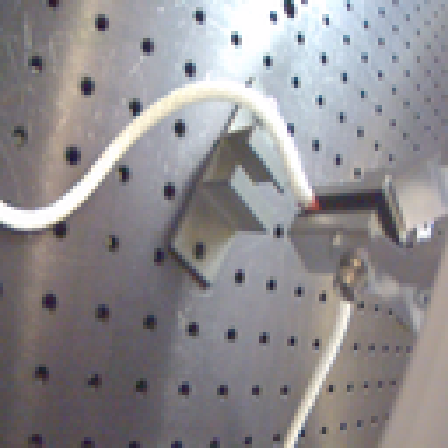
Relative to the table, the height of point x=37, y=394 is 0 millimetres.
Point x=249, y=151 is 23 millimetres above the table.
